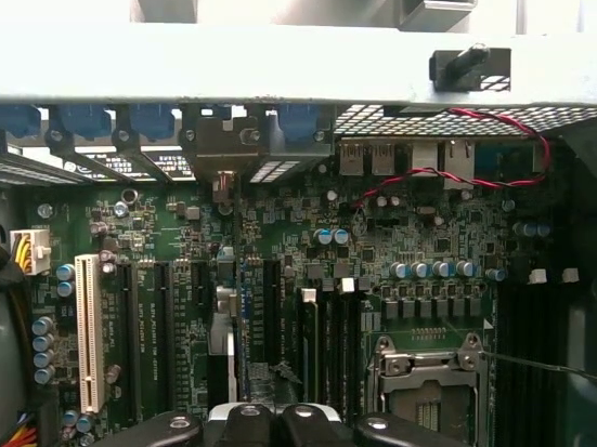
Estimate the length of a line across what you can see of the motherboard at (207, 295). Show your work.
Real size ~ 27.3 cm
Opposite edges: (34, 296), (497, 294)
Apparent size = sqrt((497 - 34)**2 + (296 - 294)**2) = 463 px
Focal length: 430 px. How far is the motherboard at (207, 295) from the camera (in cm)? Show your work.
Distance from the camera = focal length * real size / apparent size = 430 * 27.3 / 463 = 25.4 cm
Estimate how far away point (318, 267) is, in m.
0.247
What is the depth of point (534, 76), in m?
0.099
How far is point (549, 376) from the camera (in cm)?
26.4
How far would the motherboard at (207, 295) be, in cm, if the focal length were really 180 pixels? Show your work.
Distance from the camera = focal length * real size / apparent size = 180 * 27.3 / 463 = 10.6 cm
